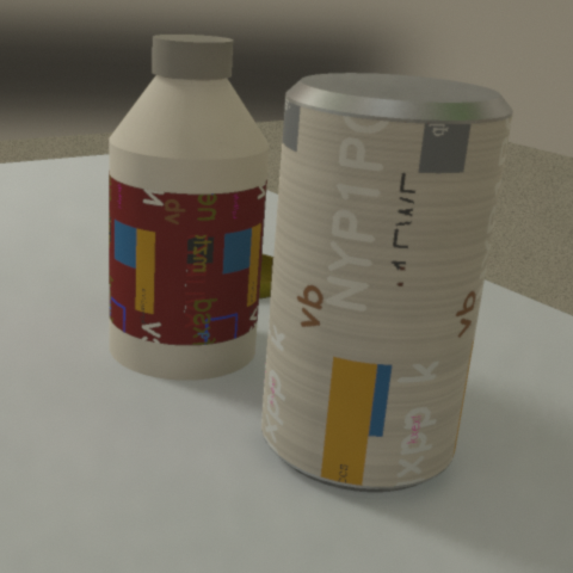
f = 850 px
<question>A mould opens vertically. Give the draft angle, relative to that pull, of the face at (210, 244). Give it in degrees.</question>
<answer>0</answer>
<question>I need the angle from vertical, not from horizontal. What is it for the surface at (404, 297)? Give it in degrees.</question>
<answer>0</answer>
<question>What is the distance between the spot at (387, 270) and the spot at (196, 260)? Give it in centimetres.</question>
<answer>10</answer>
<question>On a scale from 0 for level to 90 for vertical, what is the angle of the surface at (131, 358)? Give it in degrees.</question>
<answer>90</answer>
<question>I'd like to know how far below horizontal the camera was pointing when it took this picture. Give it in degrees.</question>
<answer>21</answer>
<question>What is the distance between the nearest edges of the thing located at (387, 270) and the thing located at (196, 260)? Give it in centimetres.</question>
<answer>3</answer>
